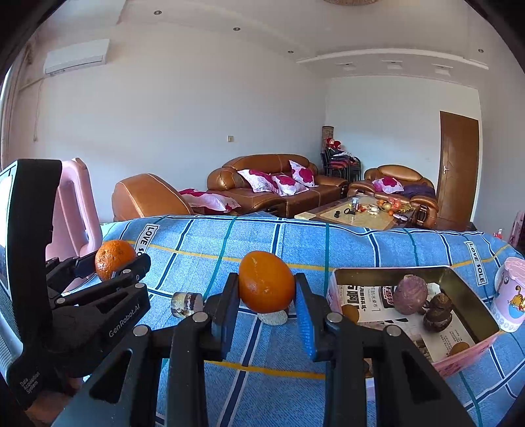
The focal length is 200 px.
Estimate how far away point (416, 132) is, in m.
2.77
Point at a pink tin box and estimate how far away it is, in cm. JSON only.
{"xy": [370, 276], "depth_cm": 23.2}
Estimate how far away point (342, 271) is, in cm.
23.2
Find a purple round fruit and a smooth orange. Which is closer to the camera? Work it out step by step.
Purple round fruit: pixel (410, 294), depth ≈ 17.7 cm
Smooth orange: pixel (266, 282), depth ≈ 10.4 cm
Depths: 10.4 < 17.7
Closer to the camera: smooth orange
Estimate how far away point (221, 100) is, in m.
2.29
